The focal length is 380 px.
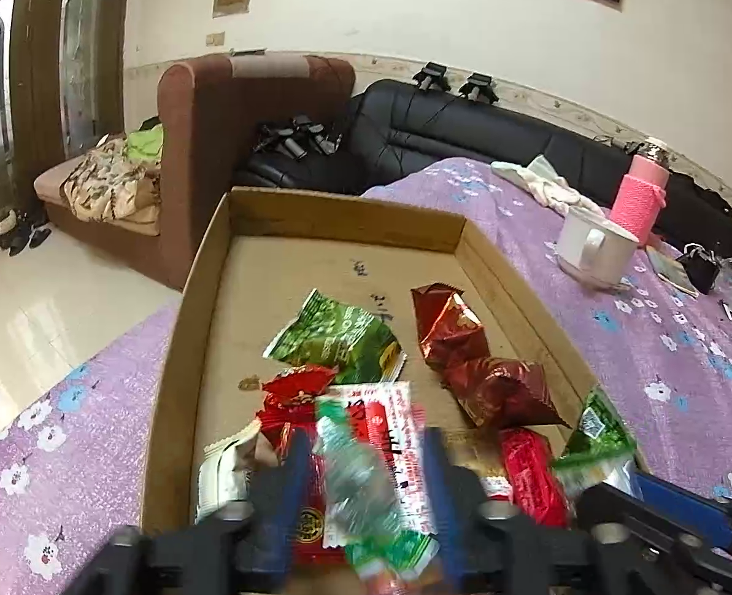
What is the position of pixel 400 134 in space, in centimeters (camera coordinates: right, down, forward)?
(14.6, -69.6, 149.4)

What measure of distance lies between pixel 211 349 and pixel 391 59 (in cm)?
185.8

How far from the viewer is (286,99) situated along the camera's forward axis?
1312 millimetres

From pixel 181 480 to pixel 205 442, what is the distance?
26mm

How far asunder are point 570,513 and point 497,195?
0.51m

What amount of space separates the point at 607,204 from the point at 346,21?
1510 mm

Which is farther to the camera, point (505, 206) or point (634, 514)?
point (505, 206)

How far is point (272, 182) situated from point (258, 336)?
1134 millimetres

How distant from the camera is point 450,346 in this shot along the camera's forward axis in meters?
0.19

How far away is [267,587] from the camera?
0.194 ft

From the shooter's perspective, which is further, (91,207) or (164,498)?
(91,207)

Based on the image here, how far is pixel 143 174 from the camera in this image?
1.38 metres

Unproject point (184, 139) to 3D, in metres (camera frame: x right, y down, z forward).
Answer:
(-0.576, -0.523, 1.038)

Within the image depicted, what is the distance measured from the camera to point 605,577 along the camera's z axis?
4.6cm

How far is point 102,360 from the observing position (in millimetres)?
176

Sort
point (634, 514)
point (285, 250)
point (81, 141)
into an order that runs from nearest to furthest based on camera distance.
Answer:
point (634, 514), point (285, 250), point (81, 141)

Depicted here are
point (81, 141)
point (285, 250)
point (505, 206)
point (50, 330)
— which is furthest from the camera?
point (81, 141)

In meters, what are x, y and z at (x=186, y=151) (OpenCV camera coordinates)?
(-0.575, -0.486, 1.060)

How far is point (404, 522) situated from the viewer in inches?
4.11

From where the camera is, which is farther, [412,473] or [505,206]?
[505,206]

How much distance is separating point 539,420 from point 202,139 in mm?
1249

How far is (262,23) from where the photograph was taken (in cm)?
171.5

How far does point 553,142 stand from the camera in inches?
50.88
